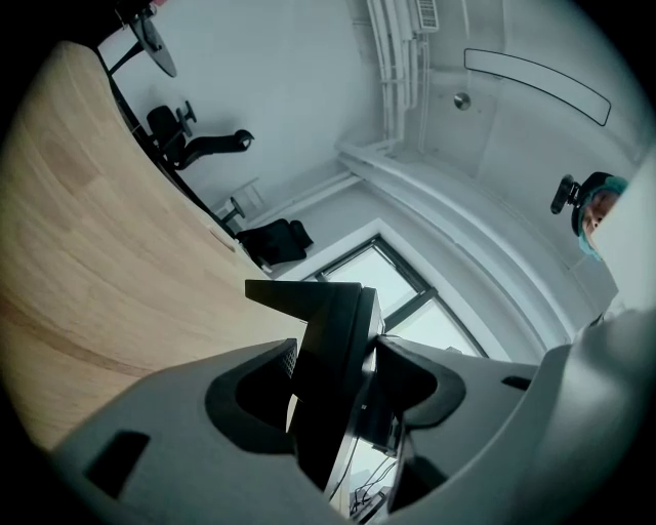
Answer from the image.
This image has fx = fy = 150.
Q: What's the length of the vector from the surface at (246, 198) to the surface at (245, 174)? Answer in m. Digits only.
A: 0.29
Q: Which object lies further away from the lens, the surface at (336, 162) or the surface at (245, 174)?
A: surface at (336, 162)
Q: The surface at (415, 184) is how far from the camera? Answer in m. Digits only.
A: 1.12
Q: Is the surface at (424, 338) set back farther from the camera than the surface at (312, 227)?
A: no
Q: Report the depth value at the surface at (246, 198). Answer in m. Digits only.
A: 1.70
